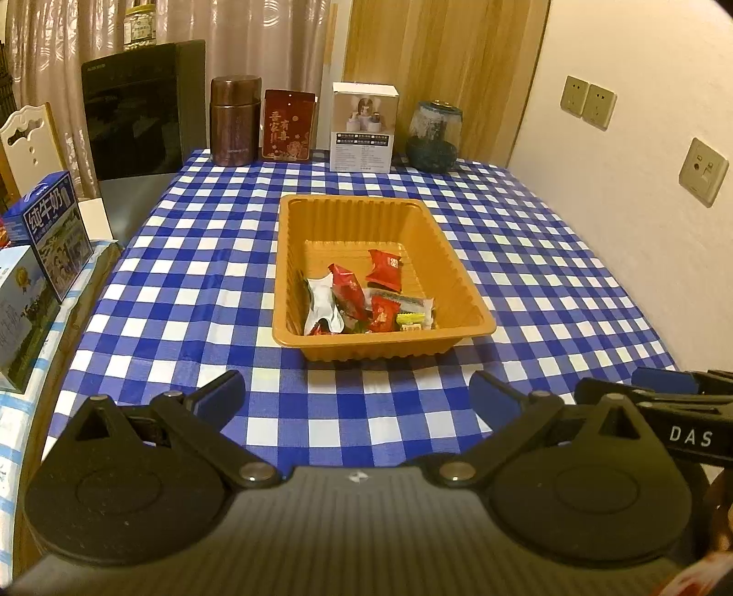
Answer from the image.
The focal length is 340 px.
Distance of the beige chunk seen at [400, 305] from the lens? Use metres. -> I can't tell, because I don't see any beige chunk.
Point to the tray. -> [463, 280]
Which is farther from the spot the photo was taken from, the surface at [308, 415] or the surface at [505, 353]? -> The surface at [505, 353] lies farther out.
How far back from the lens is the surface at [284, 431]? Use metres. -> Roughly 0.278 meters from the viewpoint.
